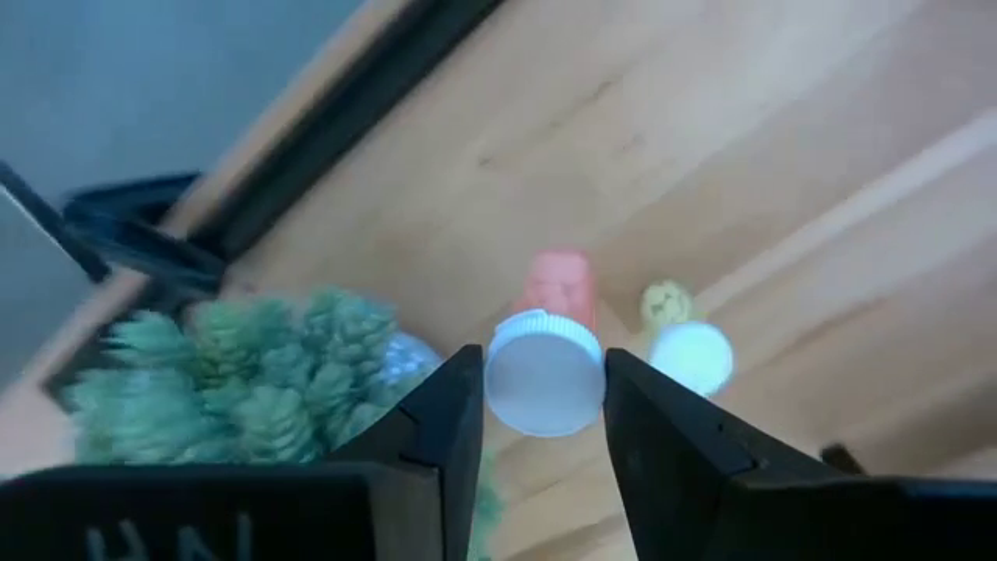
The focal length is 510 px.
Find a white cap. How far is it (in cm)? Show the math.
Position in the image: (546, 374)
Edges: (545, 312), (545, 437)
Span in the image = 437 - 312 = 125 px
True span ~ 2.7 cm
Depth = focal length * true span / span in the image = 510 * 2.7 / 125 = 11.0 cm
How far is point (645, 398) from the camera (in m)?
0.08
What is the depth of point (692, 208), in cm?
21.8
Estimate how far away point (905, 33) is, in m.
0.19
